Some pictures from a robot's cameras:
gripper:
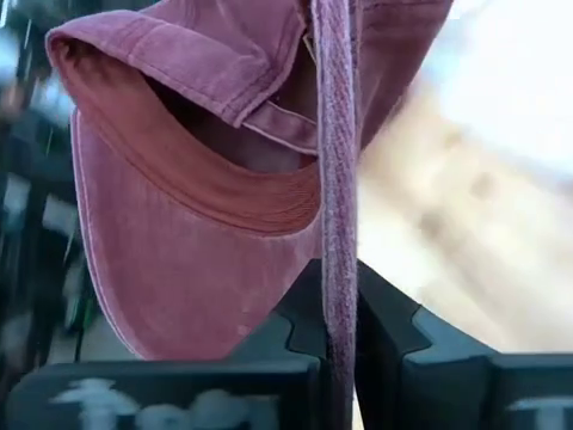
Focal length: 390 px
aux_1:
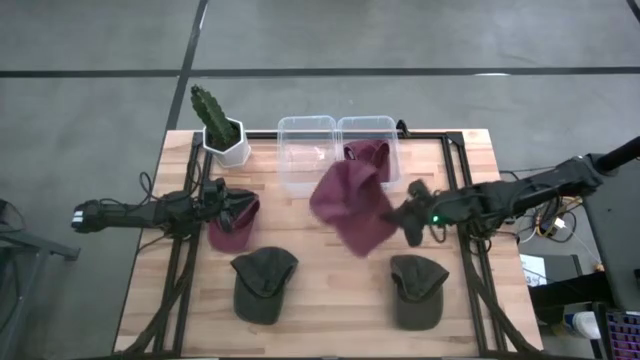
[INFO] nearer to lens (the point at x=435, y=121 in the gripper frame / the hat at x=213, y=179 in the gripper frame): hat at x=213, y=179 in the gripper frame
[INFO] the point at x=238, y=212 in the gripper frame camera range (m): 0.150
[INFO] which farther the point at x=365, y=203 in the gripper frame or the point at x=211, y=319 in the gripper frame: point at x=365, y=203 in the gripper frame
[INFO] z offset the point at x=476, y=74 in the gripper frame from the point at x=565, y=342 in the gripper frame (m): 0.191
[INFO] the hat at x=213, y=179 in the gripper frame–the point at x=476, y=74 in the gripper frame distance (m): 0.443
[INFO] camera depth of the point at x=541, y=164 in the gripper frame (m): 0.356
